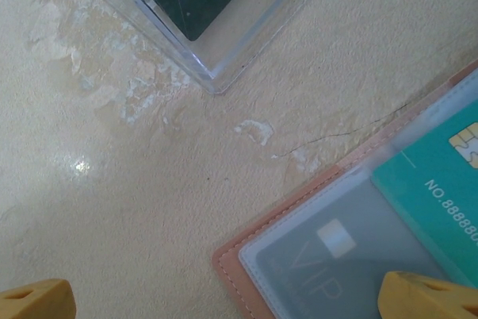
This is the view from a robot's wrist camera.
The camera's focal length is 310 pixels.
which way should the gripper go, right or left, to line up with the teal credit card at (438, 194)?

right

Is a 2.9 cm forward movement of the gripper going to overshoot the card holder at (240, 277) with the fingertips? (yes/no)

Yes.

Quick one: is the dark credit card at (327, 274) right or left of the gripper in the frame?

right

Down or up: in the picture, where is the card holder at (240, 277) compared with the teal credit card at (438, 194)?

down

To bring the dark credit card at (327, 274) to the card holder at (240, 277), is the motion to the right or to the left in the image?

left

Considering only the vertical axis of the image, is the teal credit card at (438, 194) down or up from the dark credit card at (327, 274)?

up

